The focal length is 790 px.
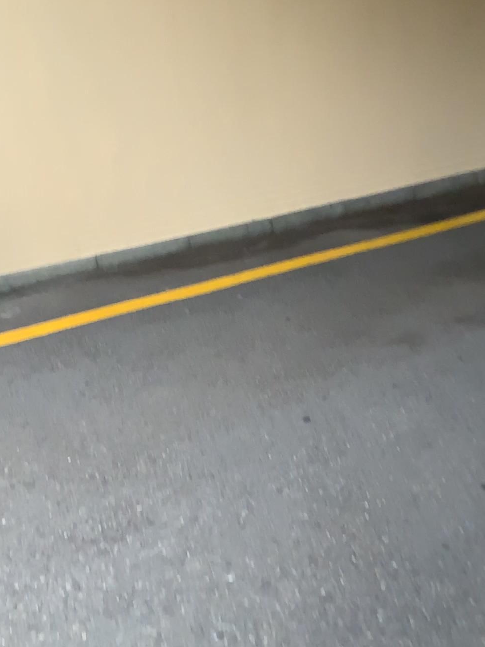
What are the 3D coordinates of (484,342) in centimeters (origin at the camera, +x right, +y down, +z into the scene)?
(102, 8, 332)

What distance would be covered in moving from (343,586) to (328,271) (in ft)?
8.87

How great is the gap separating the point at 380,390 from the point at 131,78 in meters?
2.63

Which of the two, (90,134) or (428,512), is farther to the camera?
(90,134)

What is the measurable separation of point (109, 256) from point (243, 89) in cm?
136

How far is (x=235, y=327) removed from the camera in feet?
12.2

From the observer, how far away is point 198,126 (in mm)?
4894

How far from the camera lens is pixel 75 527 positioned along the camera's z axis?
227 cm

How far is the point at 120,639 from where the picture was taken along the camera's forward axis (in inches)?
72.4

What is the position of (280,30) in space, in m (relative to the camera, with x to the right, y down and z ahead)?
(0.24, -1.86, 4.96)

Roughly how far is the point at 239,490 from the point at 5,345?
5.78 feet

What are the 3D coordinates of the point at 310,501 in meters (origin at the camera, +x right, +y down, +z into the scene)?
(0.20, 0.52, 2.30)

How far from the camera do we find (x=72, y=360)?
11.4 ft

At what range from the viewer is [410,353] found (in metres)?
3.27

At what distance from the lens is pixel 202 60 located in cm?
478

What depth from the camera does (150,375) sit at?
3.26m

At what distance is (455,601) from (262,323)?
2026 millimetres

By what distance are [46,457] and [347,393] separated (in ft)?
3.64

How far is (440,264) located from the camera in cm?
443
